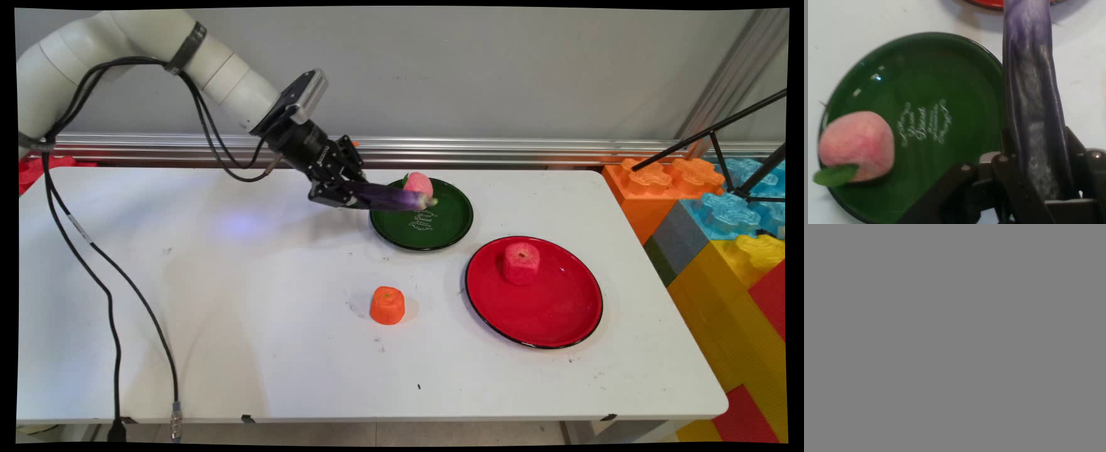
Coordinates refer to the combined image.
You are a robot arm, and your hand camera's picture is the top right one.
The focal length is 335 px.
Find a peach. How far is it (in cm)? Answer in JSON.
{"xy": [854, 145], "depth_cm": 32.6}
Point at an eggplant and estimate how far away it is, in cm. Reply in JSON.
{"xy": [1032, 96], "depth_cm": 17.5}
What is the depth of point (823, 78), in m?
0.452
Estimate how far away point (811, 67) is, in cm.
46.3
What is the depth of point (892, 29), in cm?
46.5
